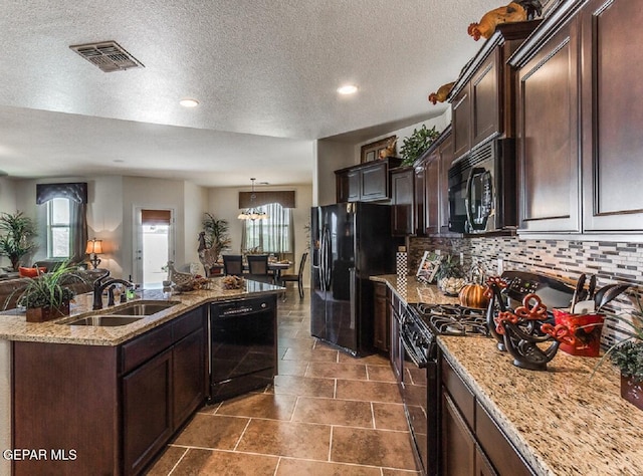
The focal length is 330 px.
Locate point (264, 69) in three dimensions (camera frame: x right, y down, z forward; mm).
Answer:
(-423, -1254, 2479)

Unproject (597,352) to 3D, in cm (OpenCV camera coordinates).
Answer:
(110, 46, 132)

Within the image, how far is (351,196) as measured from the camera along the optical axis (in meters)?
4.42

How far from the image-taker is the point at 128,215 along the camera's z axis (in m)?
7.36

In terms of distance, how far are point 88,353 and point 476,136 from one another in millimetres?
2307

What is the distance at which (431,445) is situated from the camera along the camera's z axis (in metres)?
1.69

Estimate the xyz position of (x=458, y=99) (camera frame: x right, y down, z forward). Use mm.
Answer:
(847, -853, 2053)

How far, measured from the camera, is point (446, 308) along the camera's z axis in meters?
2.19

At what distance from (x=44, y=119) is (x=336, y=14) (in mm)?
3706

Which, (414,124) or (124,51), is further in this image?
(414,124)

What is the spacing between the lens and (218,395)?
271cm

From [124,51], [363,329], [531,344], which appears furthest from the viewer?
[363,329]

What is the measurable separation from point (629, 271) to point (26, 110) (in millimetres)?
4995

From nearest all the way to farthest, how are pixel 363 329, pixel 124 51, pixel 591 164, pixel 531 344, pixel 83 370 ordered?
pixel 591 164, pixel 531 344, pixel 83 370, pixel 124 51, pixel 363 329

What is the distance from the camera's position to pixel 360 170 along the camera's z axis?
4238 millimetres

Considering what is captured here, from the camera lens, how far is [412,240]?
13.4 ft

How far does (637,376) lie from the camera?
932 mm

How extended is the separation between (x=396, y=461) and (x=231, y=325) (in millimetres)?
1528

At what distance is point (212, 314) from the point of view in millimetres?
2652

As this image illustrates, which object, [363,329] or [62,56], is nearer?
[62,56]

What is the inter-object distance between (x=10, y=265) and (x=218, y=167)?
5295mm

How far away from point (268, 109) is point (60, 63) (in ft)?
5.34

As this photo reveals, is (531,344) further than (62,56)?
No
